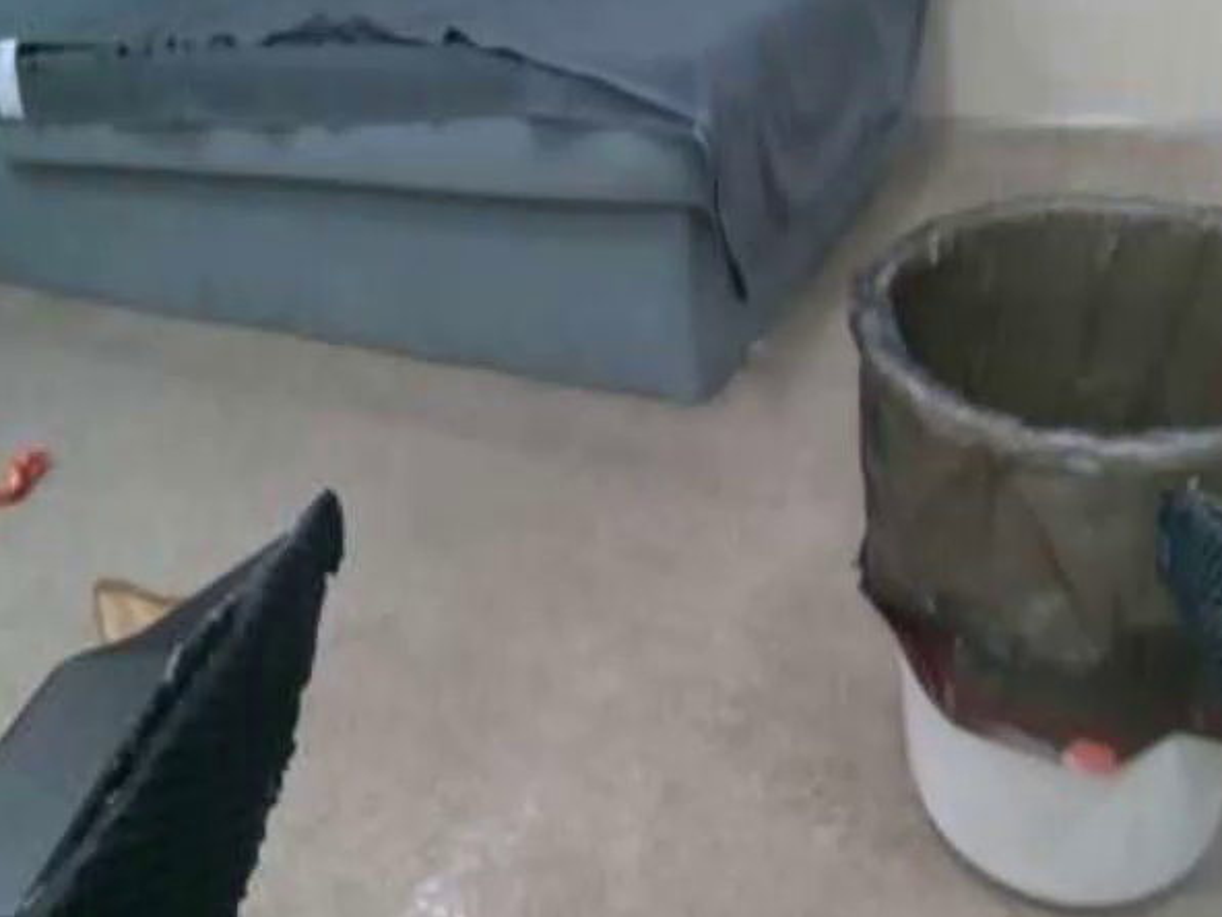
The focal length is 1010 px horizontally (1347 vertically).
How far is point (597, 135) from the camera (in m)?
1.028
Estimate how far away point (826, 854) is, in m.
0.631
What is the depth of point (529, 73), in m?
1.036
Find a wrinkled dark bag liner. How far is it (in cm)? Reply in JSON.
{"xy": [1074, 358], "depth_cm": 63.5}
